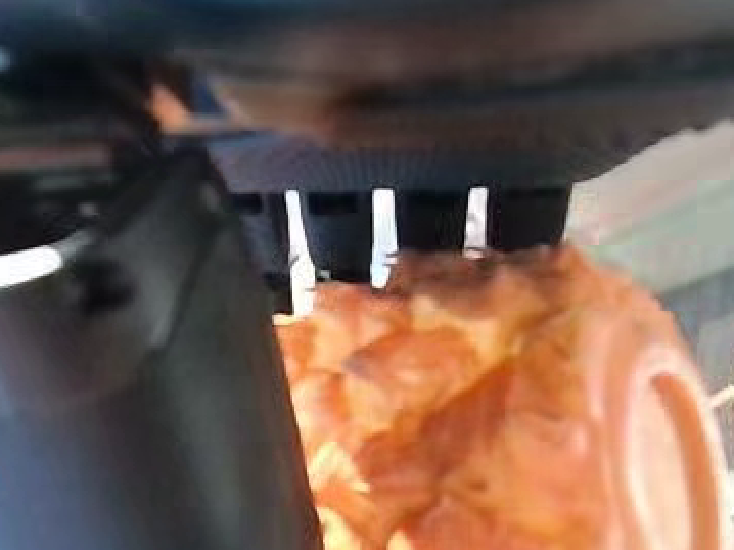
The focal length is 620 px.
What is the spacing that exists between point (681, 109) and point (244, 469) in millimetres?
54

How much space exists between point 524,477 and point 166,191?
2.30 inches

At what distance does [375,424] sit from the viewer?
9.1 centimetres

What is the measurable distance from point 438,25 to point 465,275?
0.172 ft

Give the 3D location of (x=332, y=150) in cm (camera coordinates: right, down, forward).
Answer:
(-0.4, -1.3, 6.9)

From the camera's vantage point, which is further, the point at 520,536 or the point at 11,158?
the point at 520,536

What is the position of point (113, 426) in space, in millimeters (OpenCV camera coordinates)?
(-22, 13, 51)

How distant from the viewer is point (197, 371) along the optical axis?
2.12 inches

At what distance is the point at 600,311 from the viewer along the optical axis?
89 mm

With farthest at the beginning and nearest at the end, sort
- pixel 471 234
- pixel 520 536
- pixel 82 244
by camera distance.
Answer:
pixel 471 234 > pixel 520 536 > pixel 82 244

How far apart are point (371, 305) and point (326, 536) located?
0.130ft

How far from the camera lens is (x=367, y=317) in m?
0.104

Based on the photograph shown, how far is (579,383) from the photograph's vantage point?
0.273ft

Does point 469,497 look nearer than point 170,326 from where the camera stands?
No

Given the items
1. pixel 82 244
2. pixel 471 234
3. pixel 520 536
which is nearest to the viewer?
pixel 82 244

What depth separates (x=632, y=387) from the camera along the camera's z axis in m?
0.086

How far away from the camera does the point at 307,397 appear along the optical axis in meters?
0.096

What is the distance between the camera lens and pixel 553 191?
9.3cm

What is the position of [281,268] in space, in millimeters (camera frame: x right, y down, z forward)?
(-17, -1, 119)

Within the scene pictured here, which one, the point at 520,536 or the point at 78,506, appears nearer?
the point at 78,506

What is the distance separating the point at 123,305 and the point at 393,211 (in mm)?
69

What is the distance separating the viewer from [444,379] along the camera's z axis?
0.298ft

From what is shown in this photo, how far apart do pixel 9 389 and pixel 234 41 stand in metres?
0.033
